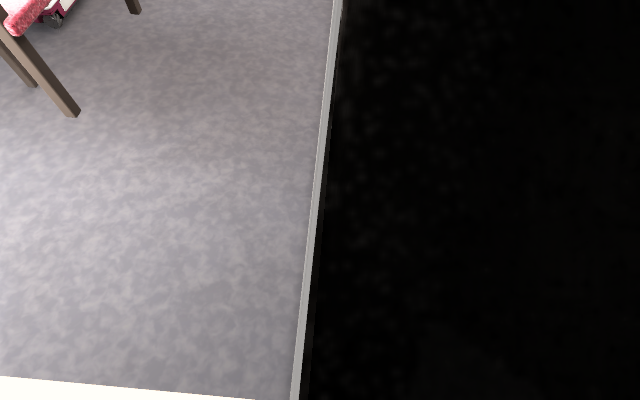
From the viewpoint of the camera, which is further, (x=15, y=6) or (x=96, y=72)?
(x=96, y=72)

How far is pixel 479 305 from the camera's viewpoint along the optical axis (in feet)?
0.425

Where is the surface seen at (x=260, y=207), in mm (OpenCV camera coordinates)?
(-297, 37, 1639)

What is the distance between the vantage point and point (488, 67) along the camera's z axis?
5.64 inches

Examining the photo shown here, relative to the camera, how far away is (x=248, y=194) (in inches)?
65.73

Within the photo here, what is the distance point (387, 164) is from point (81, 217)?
170.4cm

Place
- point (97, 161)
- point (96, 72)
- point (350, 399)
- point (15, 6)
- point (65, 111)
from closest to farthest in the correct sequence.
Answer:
point (350, 399) < point (15, 6) < point (65, 111) < point (97, 161) < point (96, 72)

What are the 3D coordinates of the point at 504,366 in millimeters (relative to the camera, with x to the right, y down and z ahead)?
(62, 56, 110)

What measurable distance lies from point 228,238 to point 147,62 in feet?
4.438

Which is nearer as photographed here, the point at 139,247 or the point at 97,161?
the point at 139,247

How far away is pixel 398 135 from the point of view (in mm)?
291

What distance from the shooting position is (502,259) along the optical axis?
0.118 metres

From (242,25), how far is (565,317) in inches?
104.56

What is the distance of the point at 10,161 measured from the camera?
65.26 inches

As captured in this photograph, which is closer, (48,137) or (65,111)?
(65,111)

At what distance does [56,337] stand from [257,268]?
0.811 metres

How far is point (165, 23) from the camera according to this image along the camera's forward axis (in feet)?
7.483

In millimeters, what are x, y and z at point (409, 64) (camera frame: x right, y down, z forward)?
(76, -116, 280)

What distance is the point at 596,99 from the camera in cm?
8.5

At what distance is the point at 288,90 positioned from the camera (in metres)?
2.054

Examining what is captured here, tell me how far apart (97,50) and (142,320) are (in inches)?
69.88

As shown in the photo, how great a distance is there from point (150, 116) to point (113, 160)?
333 millimetres

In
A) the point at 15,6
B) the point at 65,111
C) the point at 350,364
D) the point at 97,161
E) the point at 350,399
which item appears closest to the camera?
the point at 350,399
